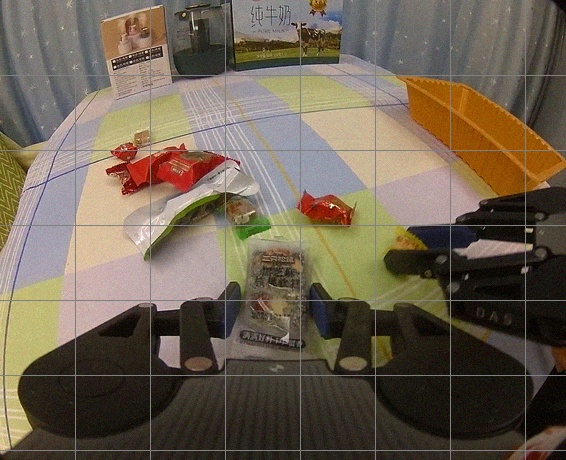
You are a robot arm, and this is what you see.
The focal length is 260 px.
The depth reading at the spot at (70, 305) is 154 mm.
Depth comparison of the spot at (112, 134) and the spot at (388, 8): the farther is the spot at (388, 8).
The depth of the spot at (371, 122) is 346 mm.
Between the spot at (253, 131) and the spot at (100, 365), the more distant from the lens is the spot at (253, 131).
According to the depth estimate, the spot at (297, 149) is 289 mm from the camera.
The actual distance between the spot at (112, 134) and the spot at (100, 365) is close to 383 mm.
